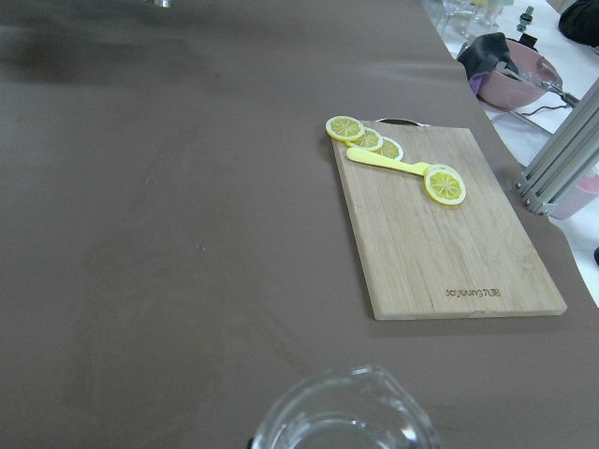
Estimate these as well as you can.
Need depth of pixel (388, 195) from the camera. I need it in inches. Somewhere near 22.5 inches.
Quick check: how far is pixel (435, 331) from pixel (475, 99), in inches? Approximately 20.2 inches.
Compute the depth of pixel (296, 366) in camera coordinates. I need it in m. Close to 0.418 metres.
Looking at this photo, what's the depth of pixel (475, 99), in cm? Roughly 80.4 centimetres from the viewpoint.
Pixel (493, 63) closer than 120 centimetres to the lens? yes
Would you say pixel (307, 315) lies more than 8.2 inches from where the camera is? yes
